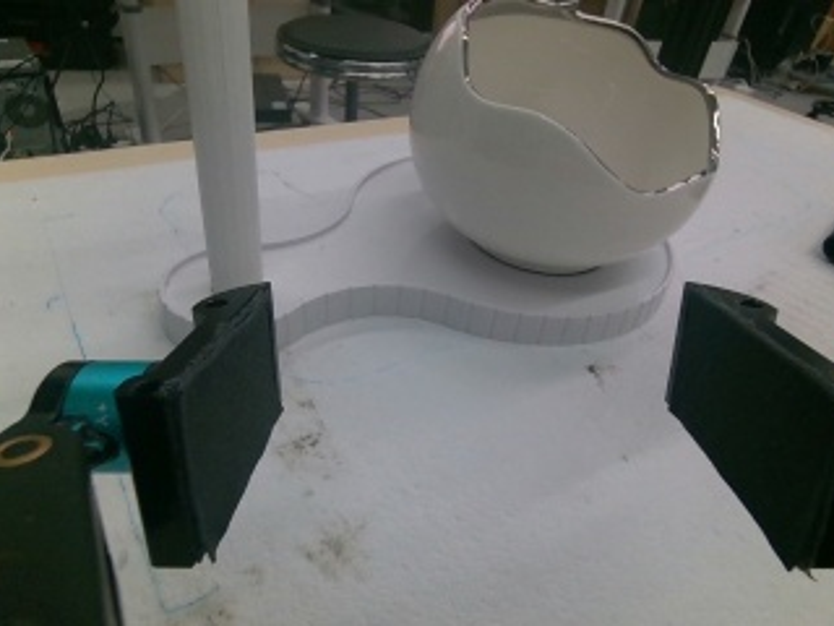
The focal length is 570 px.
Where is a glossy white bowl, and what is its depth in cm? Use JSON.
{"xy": [564, 136], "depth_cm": 19.3}
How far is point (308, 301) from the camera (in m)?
0.223
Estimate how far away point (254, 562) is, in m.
0.151
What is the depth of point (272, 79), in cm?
214.3
